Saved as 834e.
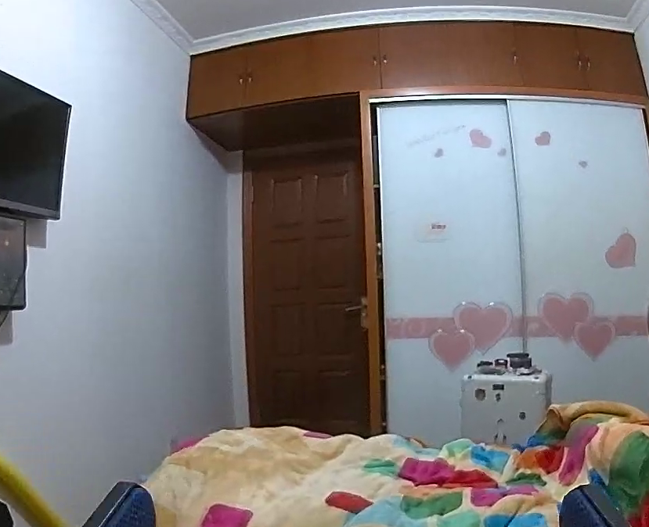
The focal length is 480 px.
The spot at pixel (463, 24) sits 2.4 m from the camera.
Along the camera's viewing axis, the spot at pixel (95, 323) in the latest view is 1.8 m out.
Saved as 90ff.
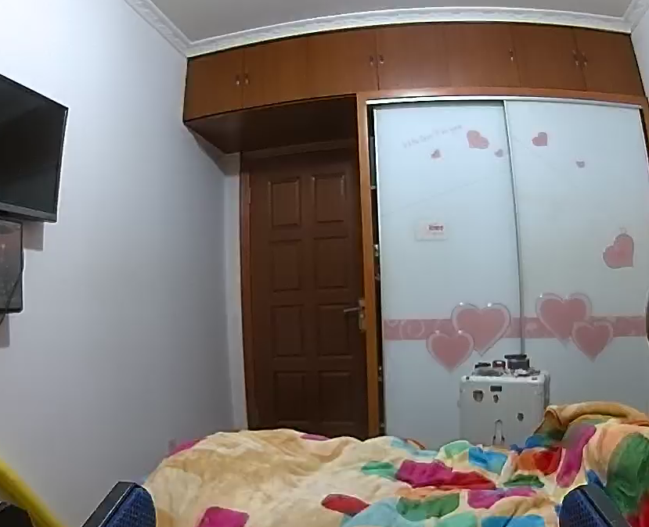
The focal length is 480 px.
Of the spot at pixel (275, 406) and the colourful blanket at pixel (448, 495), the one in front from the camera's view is the colourful blanket at pixel (448, 495).
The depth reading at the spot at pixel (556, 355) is 2.1 m.
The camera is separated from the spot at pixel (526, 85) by 2.3 m.
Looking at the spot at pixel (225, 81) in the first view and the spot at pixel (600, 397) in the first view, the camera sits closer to the spot at pixel (600, 397) in the first view.
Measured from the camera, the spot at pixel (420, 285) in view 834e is 2.3 m away.
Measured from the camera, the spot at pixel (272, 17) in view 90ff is 2.5 m away.
